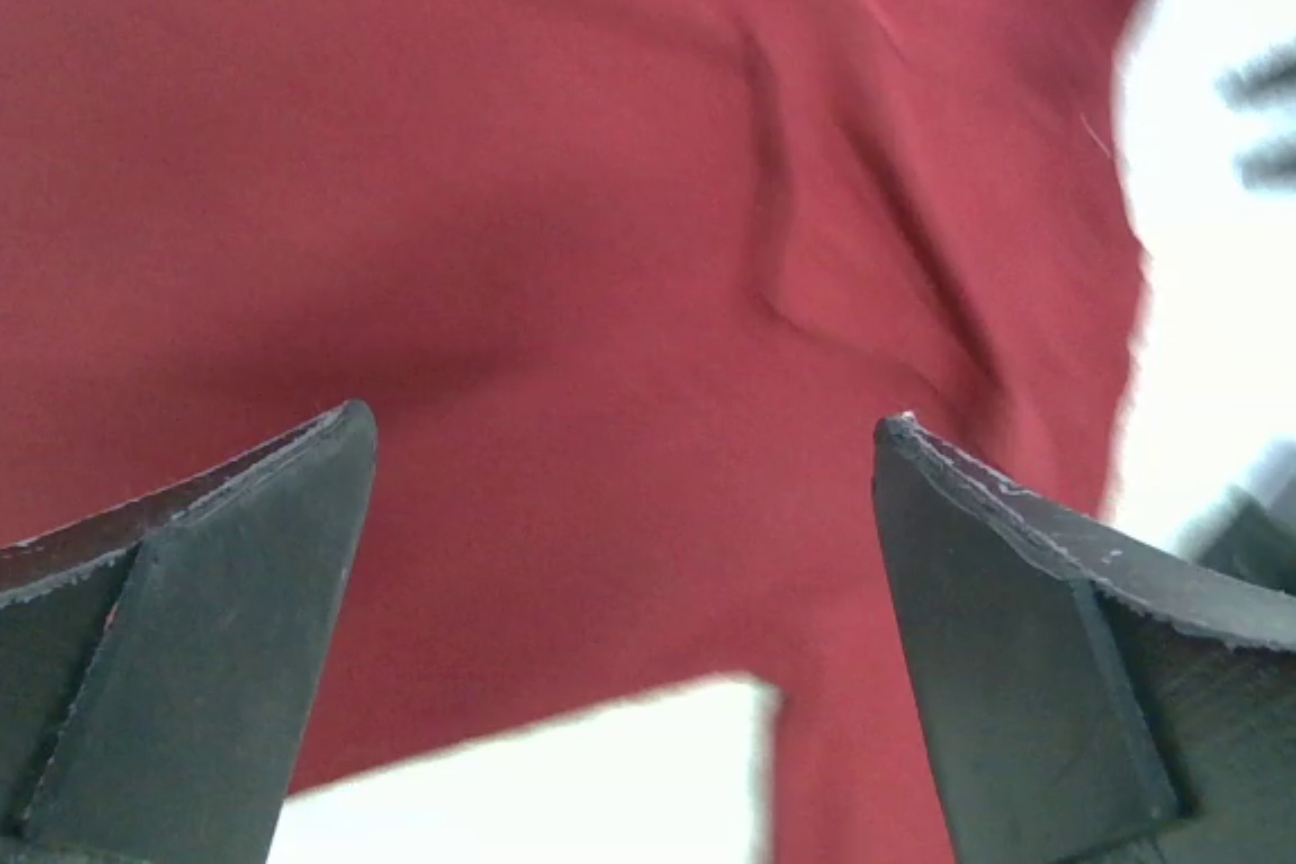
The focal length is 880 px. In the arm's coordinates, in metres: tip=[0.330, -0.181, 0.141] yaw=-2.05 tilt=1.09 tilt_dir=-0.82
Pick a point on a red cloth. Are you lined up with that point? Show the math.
Red cloth: at (619, 131)
Spot straight below the gripper: (398, 426)
Offset right in the picture: about 0.069 m
Offset up in the picture: about 0.100 m
Picture right, in the arm's axes = (cos(yaw), sin(yaw)) = (cos(-2.05), sin(-2.05)) = (-0.461, -0.887)
Picture up, in the arm's axes = (-sin(yaw), cos(yaw)) = (0.887, -0.461)
Move = offset right * picture right + offset up * picture up = 0.069 * (-0.461, -0.887) + 0.100 * (0.887, -0.461) = (0.057, -0.107) m
Target = tip + move = (0.330, -0.181) + (0.057, -0.107) = (0.387, -0.288) m
Distance to move = sqrt(0.057^2 + (-0.107)^2) = 0.121 m
Lined up (within 0.02 m)? 0.121 >= 0.02, so no
